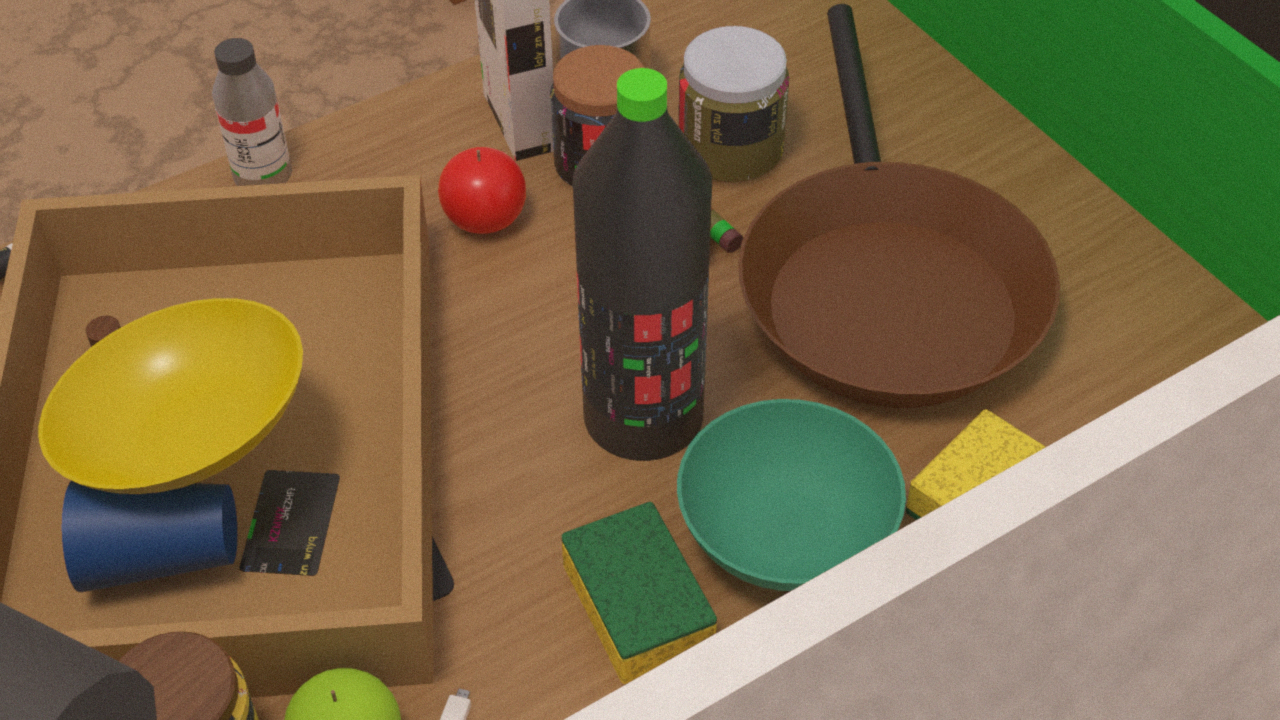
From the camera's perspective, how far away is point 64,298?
4.356ft

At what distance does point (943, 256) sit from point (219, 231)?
56.5 centimetres

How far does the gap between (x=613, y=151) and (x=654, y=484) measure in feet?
0.909

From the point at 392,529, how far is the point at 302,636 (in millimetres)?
146

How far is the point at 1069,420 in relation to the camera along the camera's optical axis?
4.097ft

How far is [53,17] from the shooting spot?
2.710 meters

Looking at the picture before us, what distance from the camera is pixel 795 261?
134.9 centimetres

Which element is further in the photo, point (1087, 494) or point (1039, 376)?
point (1039, 376)

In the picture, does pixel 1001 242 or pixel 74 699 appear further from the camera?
pixel 1001 242

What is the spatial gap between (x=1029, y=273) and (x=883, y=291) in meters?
0.111

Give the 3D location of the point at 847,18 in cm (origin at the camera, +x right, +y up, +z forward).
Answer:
(17.4, 28.6, 143.8)

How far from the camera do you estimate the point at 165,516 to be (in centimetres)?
111.1

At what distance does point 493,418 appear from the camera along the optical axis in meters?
1.252

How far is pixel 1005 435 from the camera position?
3.917ft

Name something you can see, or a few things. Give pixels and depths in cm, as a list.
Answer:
- sponge (637, 590): 111.1 cm

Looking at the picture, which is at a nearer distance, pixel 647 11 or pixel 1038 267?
pixel 1038 267

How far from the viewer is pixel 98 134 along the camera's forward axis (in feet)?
8.300

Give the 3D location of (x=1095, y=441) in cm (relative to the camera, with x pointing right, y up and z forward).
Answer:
(15.8, -2.8, 59.3)
